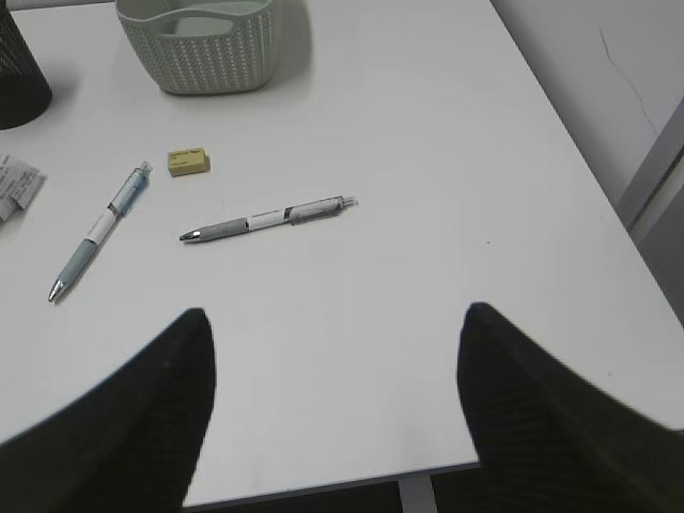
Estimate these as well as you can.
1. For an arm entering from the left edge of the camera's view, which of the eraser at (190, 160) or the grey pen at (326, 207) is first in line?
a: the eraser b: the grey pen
a
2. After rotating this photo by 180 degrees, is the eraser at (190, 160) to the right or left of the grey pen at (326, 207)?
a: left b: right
b
